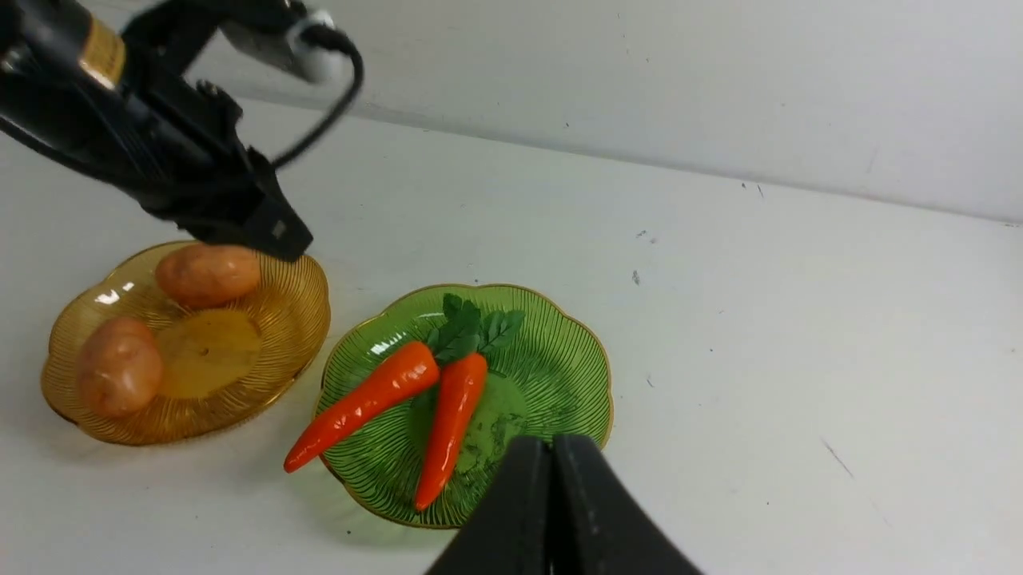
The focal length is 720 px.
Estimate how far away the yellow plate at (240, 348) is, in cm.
65.1
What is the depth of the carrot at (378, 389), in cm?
57.6
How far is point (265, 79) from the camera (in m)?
0.968
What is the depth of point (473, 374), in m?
0.623
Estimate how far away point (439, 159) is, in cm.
90.1
